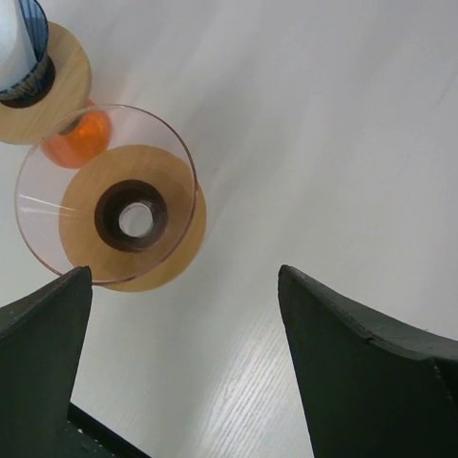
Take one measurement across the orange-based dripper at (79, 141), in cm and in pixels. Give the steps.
Physical span ≈ 4.9 cm
Opposite edges: (52, 161), (110, 121)
Span in the image = √((110 - 52)² + (161 - 121)²) = 70 px
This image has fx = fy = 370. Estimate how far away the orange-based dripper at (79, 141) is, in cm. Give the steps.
Depth = focal length × physical span / span in the image = 370 × 4.9 / 70 = 25.9 cm
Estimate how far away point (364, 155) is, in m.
0.440
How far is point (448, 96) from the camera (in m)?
0.444
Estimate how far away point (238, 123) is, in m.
0.459
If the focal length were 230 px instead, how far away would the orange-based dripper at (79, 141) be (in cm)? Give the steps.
Depth = focal length × physical span / span in the image = 230 × 4.9 / 70 = 16.1 cm
